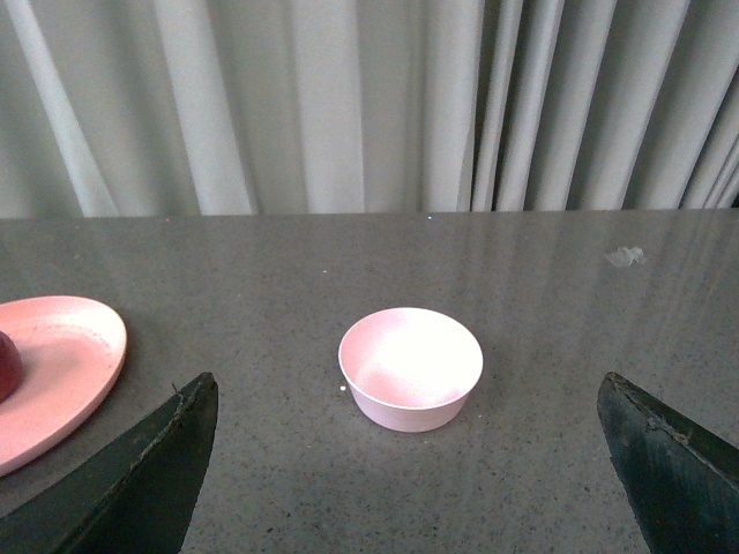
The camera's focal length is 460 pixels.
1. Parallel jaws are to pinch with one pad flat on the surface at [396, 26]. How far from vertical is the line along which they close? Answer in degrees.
about 88°
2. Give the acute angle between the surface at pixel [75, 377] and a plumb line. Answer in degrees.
about 89°
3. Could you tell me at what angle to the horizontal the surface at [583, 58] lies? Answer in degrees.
about 85°
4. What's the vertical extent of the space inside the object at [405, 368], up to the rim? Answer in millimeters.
about 45mm
